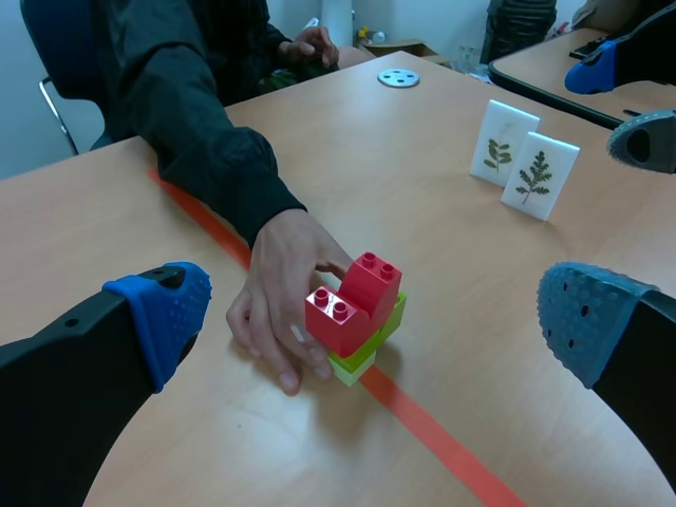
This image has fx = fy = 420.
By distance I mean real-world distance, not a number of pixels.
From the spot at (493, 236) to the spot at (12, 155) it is 102.4 cm.
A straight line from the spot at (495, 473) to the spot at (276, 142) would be 45.2 cm long.
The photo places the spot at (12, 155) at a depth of 90.6 cm.
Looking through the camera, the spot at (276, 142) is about 55.3 cm away.
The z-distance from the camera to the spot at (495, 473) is 27.7 cm.
